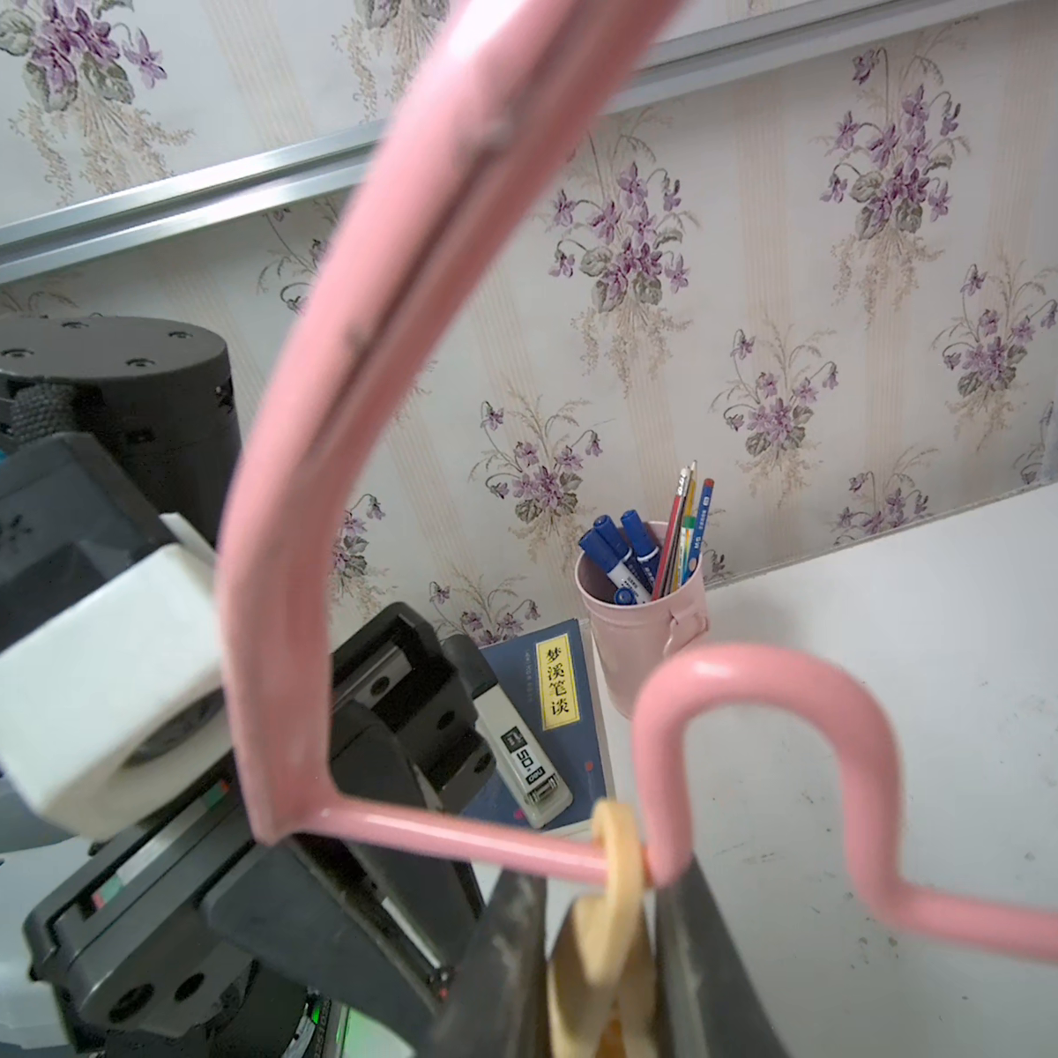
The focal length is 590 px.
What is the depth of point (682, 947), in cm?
6.9
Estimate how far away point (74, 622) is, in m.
0.077
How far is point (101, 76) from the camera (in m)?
0.377
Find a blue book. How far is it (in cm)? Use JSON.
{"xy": [567, 725], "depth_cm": 46.3}
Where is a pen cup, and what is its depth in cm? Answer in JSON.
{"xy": [644, 633], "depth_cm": 40.8}
